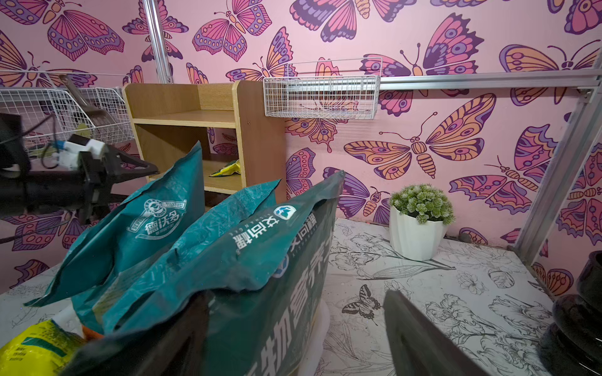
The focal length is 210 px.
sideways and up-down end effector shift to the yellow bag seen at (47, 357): 23.9cm to the left, 14.0cm down
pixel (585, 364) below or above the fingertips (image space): below
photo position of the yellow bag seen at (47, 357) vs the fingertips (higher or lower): lower
